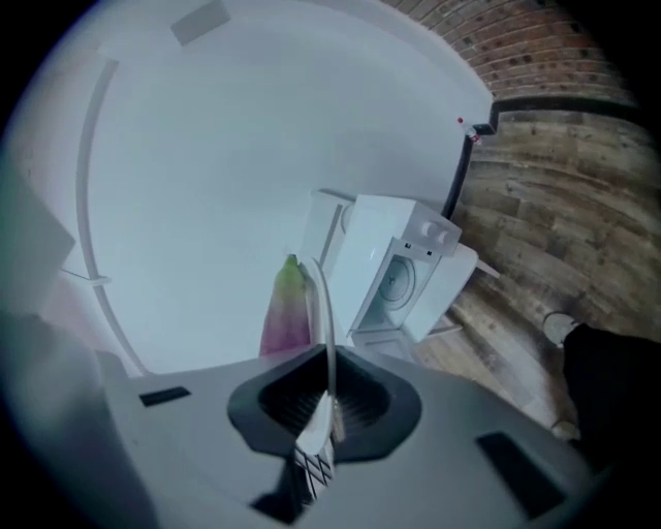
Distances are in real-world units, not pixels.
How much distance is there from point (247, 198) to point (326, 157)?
344 millimetres

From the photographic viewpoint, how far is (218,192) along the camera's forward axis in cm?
48.5

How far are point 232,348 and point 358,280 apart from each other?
3.049 feet

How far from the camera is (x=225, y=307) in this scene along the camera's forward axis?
69.6 centimetres

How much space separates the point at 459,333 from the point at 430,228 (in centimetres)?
72.6

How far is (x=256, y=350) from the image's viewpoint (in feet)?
2.880

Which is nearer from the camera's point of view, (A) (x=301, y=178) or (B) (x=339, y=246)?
(A) (x=301, y=178)

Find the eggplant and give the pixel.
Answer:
[284,315]

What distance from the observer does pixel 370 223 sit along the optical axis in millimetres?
470

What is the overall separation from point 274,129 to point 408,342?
0.924 m

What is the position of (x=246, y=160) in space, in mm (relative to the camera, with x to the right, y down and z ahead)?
(-309, -375, 467)

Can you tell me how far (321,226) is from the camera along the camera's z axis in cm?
64.5

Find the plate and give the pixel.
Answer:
[323,299]

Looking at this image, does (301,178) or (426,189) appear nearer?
(301,178)

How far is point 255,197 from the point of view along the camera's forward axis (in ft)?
1.751

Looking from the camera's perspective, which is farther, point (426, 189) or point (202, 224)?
point (426, 189)

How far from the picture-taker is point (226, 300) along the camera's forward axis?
0.680 metres

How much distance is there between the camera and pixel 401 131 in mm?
544

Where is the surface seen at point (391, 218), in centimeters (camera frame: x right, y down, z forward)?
(15.8, -11.7, 38.1)
